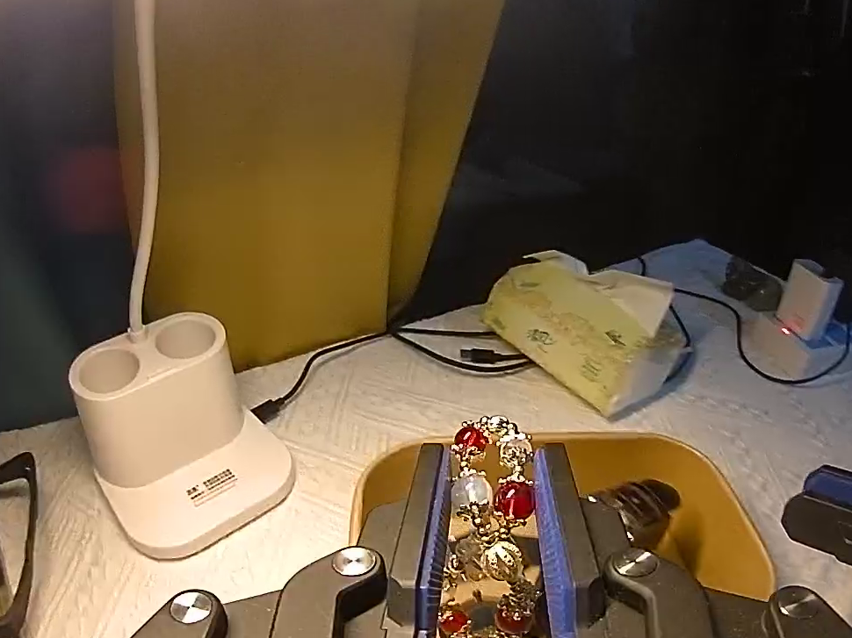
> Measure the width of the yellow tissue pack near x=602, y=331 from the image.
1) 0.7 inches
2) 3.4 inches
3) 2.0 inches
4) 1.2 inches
2
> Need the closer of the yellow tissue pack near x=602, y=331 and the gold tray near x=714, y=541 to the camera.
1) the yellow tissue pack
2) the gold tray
2
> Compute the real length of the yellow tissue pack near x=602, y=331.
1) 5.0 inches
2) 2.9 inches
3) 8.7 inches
1
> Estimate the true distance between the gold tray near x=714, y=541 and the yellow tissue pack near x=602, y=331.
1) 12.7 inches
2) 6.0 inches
2
